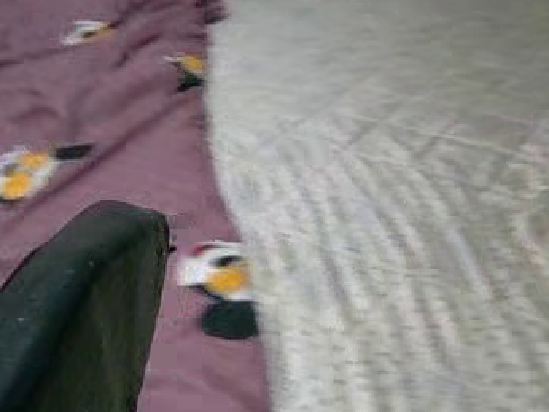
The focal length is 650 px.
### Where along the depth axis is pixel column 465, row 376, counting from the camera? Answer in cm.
51.2

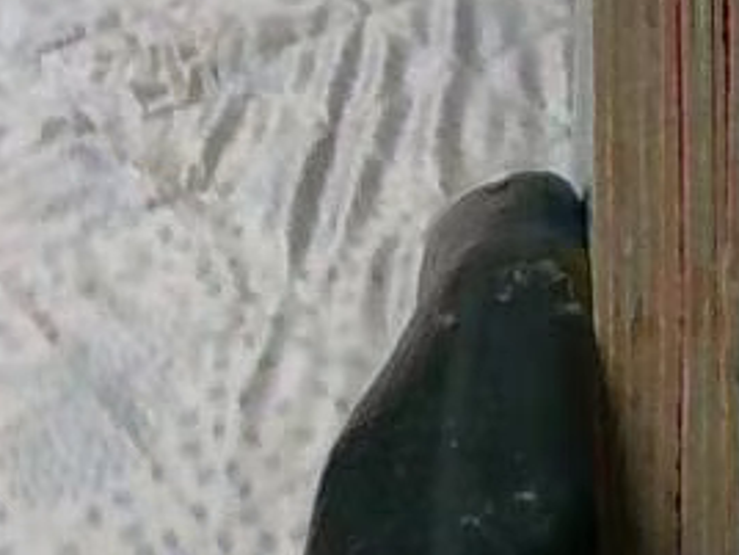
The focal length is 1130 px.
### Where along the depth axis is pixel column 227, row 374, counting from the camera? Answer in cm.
49.7

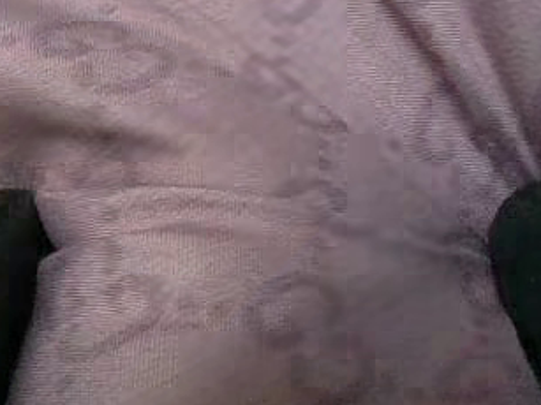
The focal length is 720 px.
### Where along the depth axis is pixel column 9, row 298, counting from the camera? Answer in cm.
7.9

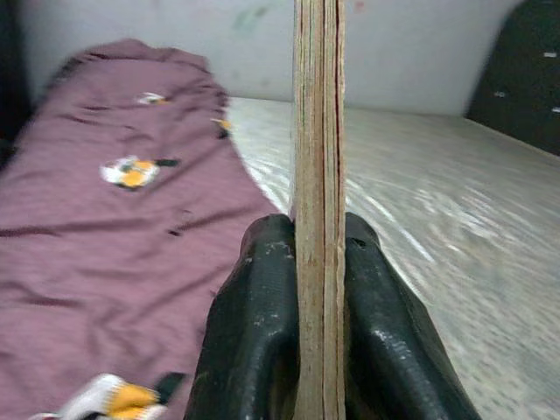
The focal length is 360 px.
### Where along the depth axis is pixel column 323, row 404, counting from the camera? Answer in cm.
6.3

